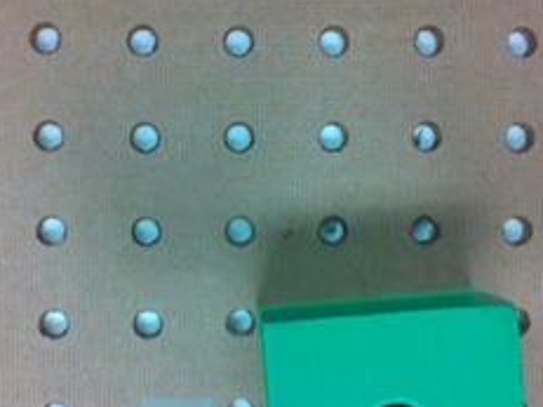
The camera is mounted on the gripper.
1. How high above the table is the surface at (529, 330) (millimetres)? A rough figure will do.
About 0 mm.
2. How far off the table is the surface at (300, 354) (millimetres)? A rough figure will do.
About 31 mm.
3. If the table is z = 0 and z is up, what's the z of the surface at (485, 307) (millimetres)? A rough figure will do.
About 31 mm.
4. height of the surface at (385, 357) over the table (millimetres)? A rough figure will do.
About 31 mm.
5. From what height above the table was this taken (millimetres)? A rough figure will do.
About 195 mm.
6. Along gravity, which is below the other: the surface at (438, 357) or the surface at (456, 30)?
The surface at (456, 30).
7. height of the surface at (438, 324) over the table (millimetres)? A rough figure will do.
About 31 mm.
